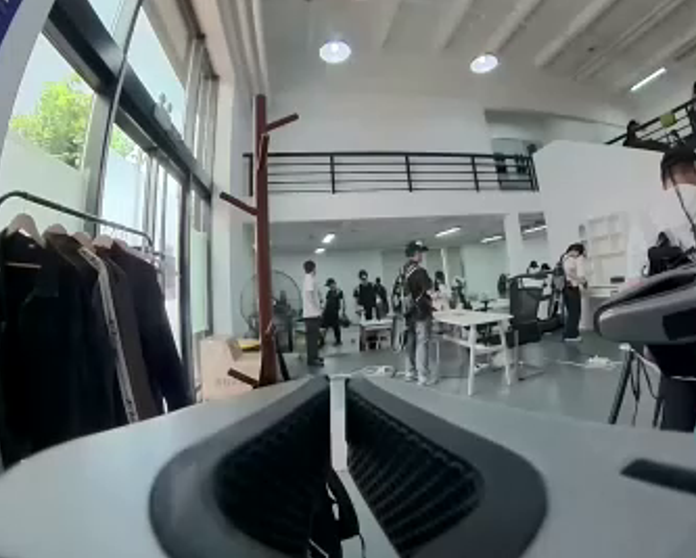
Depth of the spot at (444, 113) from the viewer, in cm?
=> It's roughly 545.4 cm from the lens.
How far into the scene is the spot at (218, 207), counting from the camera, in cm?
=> About 407.6 cm from the camera.
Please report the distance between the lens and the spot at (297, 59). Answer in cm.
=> 499.3 cm.
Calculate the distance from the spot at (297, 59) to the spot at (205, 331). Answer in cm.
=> The distance is about 501.8 cm.
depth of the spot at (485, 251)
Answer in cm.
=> Roughly 607.1 cm from the viewpoint.
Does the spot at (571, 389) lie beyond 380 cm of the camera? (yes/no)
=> No.
